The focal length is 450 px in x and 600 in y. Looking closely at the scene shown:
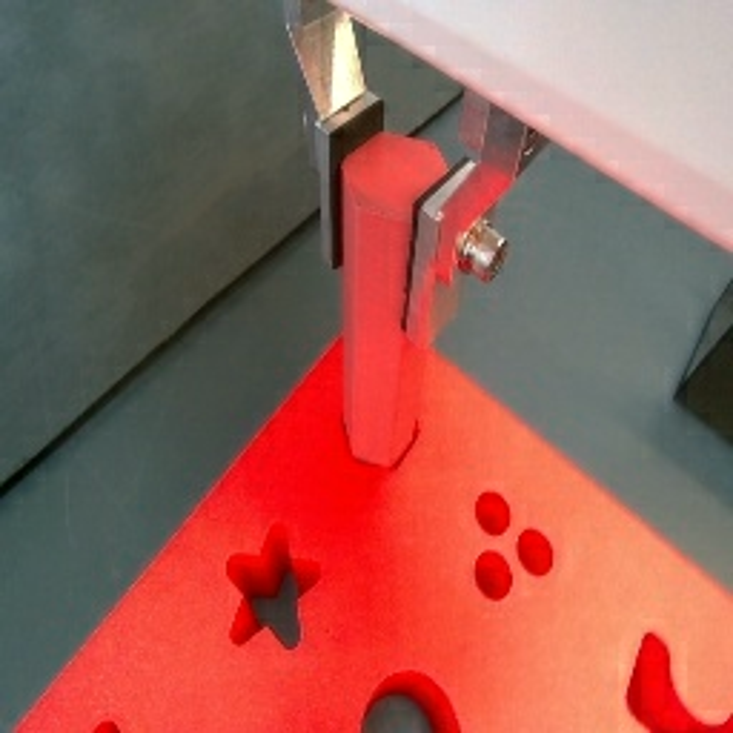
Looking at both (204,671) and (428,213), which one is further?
(204,671)

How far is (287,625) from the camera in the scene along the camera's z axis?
0.20 metres

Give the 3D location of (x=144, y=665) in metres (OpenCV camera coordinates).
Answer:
(-0.078, 0.081, 0.163)

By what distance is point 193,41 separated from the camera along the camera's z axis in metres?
0.28

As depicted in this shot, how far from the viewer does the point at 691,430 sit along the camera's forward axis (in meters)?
0.27

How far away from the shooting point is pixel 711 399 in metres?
0.26

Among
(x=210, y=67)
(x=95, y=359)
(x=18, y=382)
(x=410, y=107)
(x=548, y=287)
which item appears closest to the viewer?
(x=18, y=382)

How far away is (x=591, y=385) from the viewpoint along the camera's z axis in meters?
0.28

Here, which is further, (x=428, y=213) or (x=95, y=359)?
(x=95, y=359)

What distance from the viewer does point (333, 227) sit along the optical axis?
0.436ft

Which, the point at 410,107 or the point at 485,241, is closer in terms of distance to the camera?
the point at 485,241

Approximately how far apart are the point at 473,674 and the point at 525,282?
21.7 cm

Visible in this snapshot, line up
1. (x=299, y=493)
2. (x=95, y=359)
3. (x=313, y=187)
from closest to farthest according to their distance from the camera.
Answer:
(x=299, y=493) → (x=95, y=359) → (x=313, y=187)

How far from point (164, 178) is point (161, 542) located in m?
0.16

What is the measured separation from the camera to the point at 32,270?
0.24 m

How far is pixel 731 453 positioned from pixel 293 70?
0.34 m

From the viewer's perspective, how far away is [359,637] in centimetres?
16.0

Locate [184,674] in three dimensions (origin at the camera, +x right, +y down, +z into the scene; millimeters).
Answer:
(-63, 84, 162)

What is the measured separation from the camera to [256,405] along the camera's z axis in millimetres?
270

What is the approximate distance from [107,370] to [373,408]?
182 mm

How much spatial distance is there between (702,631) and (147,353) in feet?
0.96

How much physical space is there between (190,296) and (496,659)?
0.23 meters

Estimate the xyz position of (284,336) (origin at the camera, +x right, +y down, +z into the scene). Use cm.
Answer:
(-4.8, -1.6, 29.3)
